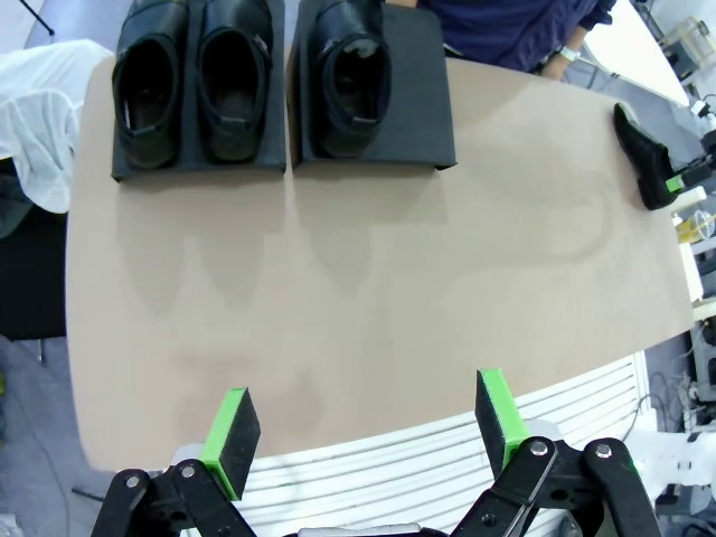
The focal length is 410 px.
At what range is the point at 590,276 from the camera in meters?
0.645

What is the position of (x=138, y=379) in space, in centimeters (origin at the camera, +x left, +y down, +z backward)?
(26.3, 12.4, -42.2)

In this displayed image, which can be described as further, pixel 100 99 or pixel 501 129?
pixel 501 129

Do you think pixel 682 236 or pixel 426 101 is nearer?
pixel 426 101

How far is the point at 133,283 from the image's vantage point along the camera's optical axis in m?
0.444

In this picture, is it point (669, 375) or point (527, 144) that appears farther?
point (669, 375)

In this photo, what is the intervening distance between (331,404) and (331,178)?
0.298 meters

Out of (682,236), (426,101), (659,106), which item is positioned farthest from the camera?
(659,106)

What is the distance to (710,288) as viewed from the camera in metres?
2.049

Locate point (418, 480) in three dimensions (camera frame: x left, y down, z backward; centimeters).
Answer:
(-10.0, 34.6, -62.1)

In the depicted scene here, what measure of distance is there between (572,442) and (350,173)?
27.13 inches

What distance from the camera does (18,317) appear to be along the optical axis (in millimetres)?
772

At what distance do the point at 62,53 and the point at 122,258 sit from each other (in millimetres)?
565

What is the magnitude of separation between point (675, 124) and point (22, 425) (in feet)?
15.156

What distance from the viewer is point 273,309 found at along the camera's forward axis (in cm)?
48.7

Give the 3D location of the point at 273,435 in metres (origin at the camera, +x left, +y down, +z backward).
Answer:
(0.103, 0.192, -0.453)

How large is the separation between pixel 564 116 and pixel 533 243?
326 millimetres

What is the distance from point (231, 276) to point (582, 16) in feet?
2.651

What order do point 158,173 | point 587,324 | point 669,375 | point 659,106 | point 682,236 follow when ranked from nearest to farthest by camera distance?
point 158,173, point 587,324, point 682,236, point 669,375, point 659,106

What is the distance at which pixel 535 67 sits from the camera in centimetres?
75.6

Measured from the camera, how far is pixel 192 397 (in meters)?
0.437

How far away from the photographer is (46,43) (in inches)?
51.58

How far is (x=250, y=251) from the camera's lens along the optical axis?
49.3cm
